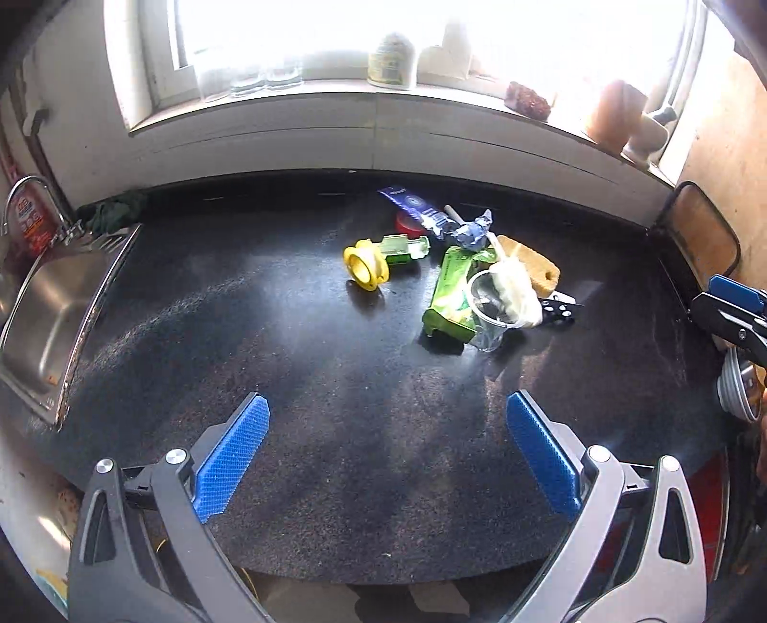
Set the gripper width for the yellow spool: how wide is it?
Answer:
approximately 4.5 cm
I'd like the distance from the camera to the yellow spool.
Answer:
approximately 31.3 cm
